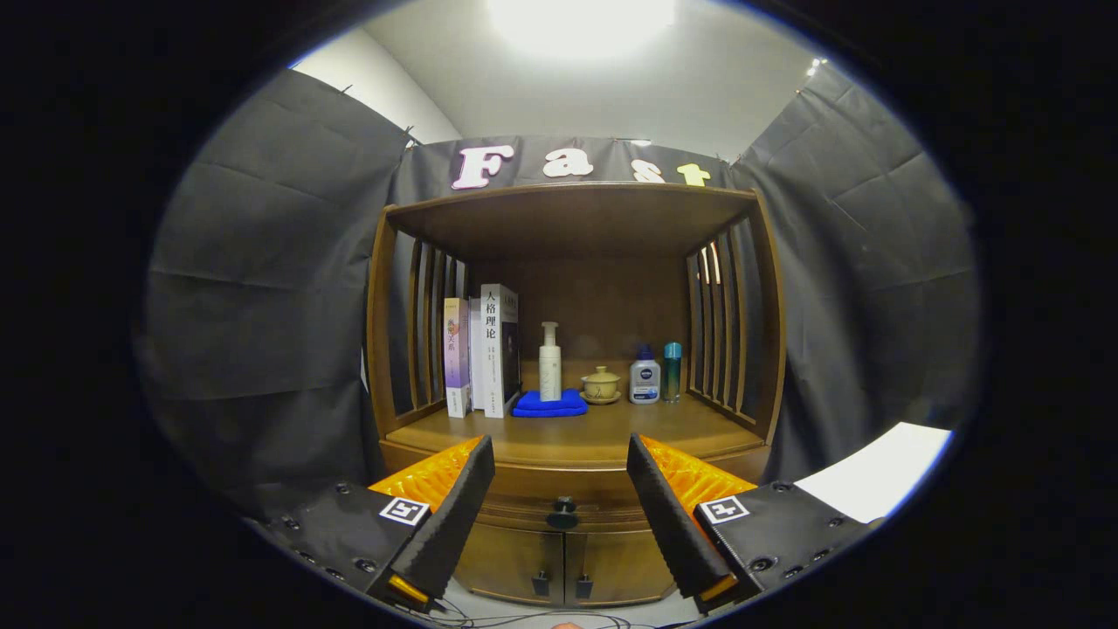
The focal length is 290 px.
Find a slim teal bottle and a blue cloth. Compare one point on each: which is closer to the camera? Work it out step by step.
Slim teal bottle: at (673, 350), depth ≈ 55.0 cm
Blue cloth: at (569, 407), depth ≈ 49.5 cm
Depths: 49.5 < 55.0
Closer to the camera: blue cloth
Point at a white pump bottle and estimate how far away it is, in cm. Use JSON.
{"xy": [548, 350], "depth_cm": 55.9}
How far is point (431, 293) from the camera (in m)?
0.490
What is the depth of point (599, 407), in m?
0.545
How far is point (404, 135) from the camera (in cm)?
105.5
